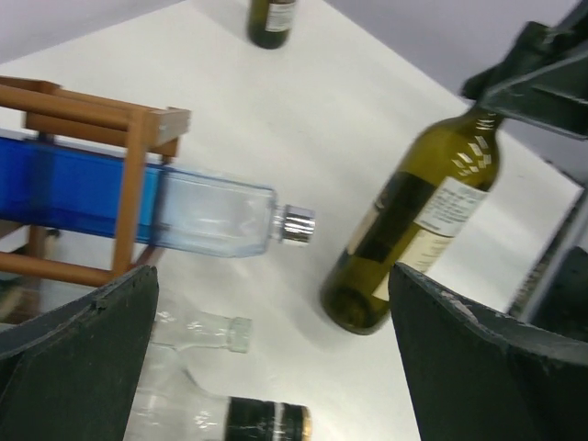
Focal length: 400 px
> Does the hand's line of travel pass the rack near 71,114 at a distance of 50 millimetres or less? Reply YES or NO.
NO.
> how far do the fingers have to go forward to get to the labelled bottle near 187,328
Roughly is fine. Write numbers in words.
Sixty-seven millimetres.
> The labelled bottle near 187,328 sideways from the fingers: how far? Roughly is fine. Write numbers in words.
Left: seventy-five millimetres.
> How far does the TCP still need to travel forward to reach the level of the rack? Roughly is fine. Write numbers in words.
One hundred twenty-two millimetres.
